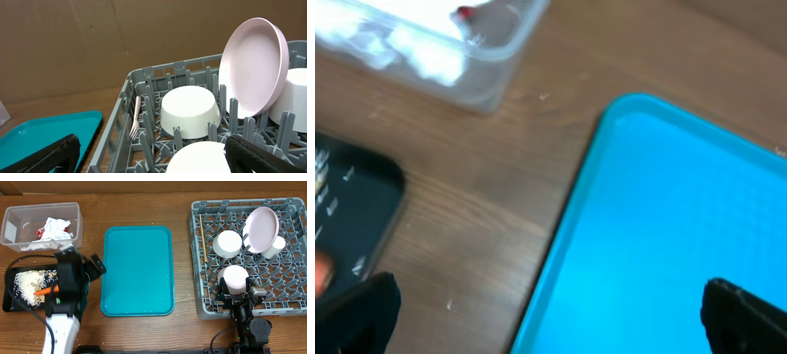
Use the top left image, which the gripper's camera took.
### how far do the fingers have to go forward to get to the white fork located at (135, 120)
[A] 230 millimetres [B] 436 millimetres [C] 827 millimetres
A

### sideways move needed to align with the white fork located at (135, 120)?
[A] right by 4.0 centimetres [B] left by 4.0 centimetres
B

